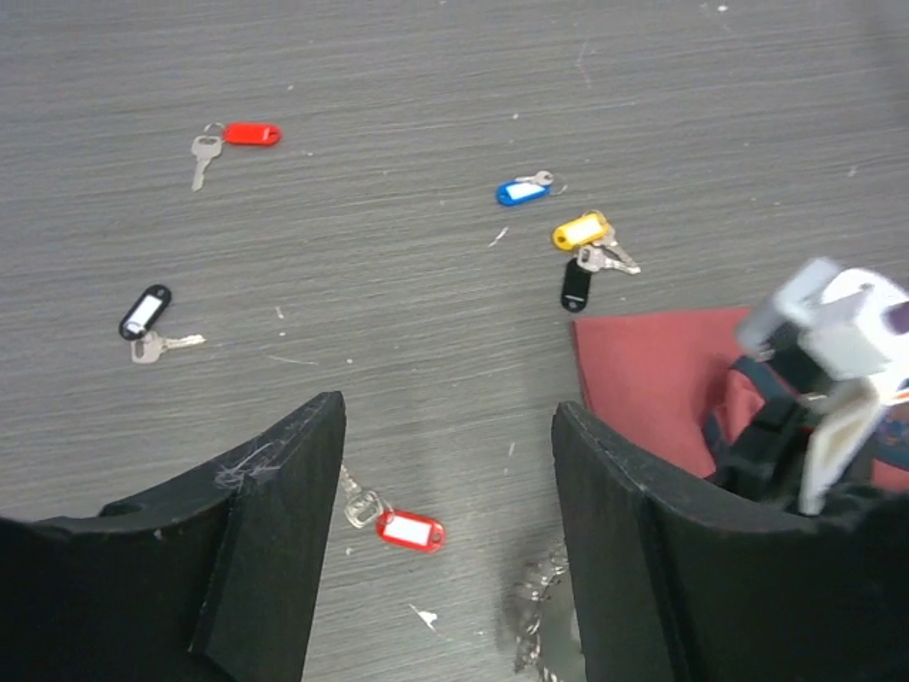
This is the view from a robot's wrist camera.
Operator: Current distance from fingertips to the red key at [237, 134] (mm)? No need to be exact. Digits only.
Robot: 415
